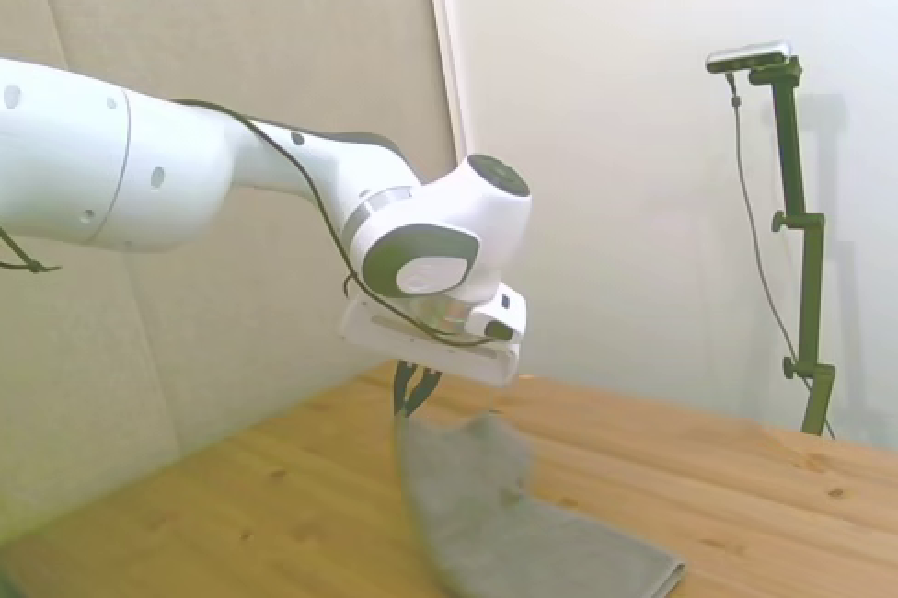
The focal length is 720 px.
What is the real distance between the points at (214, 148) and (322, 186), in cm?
18.3
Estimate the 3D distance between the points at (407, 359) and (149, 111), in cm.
41.6
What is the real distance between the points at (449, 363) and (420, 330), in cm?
5.3
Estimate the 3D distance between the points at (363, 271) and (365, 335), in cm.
17.0
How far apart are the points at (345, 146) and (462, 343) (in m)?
0.247
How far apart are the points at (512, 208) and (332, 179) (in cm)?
17.2
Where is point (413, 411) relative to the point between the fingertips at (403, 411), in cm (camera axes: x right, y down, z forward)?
1.3, -0.3, -1.6
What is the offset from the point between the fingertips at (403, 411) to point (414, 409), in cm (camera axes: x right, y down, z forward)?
1.6, -0.6, -1.8
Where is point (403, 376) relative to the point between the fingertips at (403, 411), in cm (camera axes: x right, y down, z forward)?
0.8, -4.9, -4.7
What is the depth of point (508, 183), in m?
0.675
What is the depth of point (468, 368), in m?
0.811
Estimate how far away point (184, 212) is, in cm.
48.7
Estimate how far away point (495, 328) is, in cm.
75.8
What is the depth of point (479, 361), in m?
0.804
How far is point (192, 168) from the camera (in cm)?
48.3
